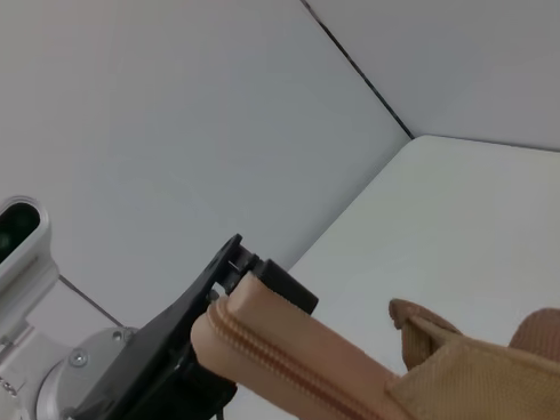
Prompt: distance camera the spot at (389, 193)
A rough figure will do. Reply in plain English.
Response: Estimated at 78 centimeters.

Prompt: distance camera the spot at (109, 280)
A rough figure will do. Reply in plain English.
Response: Estimated at 76 centimeters.

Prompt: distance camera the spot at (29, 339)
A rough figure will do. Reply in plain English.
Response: Estimated at 34 centimeters.

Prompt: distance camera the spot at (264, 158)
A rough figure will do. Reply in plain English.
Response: Estimated at 80 centimeters.

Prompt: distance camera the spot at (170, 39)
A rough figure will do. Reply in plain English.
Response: Estimated at 74 centimeters.

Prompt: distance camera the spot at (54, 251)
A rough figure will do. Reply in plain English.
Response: Estimated at 73 centimeters.

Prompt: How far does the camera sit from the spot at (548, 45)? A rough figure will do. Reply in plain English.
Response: Approximately 52 centimeters.

